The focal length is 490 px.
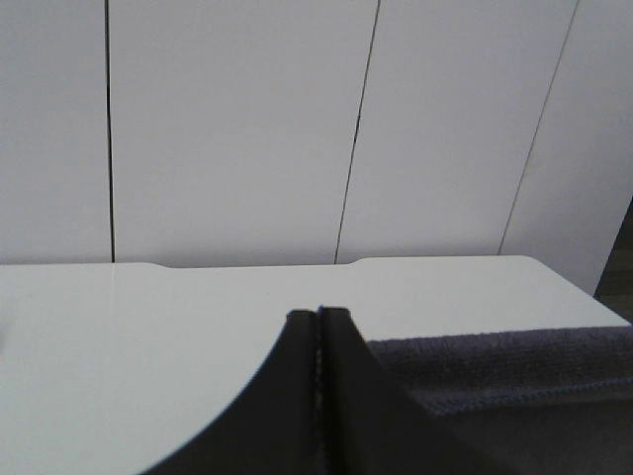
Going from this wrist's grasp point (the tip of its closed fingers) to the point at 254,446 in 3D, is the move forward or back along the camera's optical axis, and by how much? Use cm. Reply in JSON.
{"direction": "back", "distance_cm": 5.6}

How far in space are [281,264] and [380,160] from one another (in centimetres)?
23.5

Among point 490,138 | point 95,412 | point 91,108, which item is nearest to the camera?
point 95,412

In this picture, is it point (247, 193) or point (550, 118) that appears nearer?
point (247, 193)

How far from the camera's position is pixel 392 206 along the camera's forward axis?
0.816 metres

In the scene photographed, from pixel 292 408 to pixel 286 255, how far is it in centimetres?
73.1

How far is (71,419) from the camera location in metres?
0.492

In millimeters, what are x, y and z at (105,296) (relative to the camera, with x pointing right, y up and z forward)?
(-289, -111, 678)

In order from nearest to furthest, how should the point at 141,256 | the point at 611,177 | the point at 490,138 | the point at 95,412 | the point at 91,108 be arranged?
the point at 95,412, the point at 91,108, the point at 141,256, the point at 490,138, the point at 611,177

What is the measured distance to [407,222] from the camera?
2.745 feet

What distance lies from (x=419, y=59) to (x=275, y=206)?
12.21 inches

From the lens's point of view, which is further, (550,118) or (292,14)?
(550,118)

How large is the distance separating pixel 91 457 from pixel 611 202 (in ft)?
3.075

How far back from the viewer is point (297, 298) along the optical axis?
28.59 inches

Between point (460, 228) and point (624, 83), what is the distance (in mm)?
362

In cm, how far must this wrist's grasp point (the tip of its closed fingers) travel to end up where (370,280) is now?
68.2

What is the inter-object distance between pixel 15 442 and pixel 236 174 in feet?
1.388

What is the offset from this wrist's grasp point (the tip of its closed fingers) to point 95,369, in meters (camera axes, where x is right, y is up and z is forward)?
(-0.246, -0.140, 0.432)

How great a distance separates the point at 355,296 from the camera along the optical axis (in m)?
0.744

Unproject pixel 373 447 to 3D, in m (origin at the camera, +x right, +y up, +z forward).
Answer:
(0.008, -0.030, 0.064)

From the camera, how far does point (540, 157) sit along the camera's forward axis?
2.808ft

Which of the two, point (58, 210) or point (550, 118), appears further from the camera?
point (550, 118)

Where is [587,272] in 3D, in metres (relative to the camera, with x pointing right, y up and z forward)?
(0.552, -0.114, 0.995)

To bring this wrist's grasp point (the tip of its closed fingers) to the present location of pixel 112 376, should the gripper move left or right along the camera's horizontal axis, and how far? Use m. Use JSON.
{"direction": "left", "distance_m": 0.225}

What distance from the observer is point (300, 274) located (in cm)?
79.3

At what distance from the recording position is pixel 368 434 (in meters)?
0.068

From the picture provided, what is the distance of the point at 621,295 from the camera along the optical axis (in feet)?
8.149
